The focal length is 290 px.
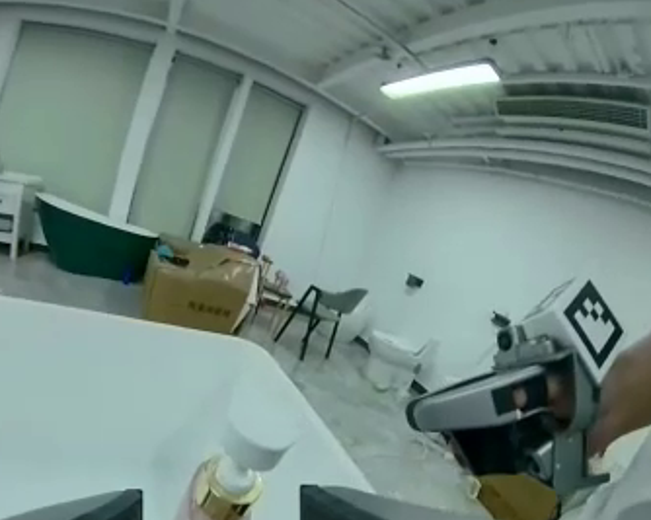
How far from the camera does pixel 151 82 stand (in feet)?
9.278

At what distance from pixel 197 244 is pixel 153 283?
2.391ft

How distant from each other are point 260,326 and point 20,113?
357.0 cm

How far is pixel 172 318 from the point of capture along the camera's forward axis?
193.9 cm

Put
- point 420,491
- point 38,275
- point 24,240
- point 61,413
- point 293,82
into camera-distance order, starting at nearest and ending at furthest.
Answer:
point 61,413, point 420,491, point 38,275, point 24,240, point 293,82

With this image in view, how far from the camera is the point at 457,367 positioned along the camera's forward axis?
10.024 feet

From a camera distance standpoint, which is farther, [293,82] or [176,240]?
[293,82]

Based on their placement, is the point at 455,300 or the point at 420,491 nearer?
the point at 420,491

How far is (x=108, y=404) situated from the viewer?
606mm

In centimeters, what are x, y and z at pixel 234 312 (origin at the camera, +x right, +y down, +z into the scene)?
(-68.6, 39.2, 219.7)

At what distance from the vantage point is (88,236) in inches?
83.75

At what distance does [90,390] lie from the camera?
1.893ft

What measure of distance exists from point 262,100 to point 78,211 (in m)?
2.534

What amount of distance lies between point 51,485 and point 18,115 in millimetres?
3729

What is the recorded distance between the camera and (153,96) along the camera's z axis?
2869 mm

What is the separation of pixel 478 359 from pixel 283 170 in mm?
3083

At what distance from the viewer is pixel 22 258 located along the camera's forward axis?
191.5cm

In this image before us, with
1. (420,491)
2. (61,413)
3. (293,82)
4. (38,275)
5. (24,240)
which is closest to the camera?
(61,413)

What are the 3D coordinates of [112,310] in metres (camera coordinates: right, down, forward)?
(-1.566, 0.307, 1.797)

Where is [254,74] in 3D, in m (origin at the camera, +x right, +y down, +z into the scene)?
(-0.689, -2.255, 3.432)

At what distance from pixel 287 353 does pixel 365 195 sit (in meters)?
2.694

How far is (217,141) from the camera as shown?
3446 mm
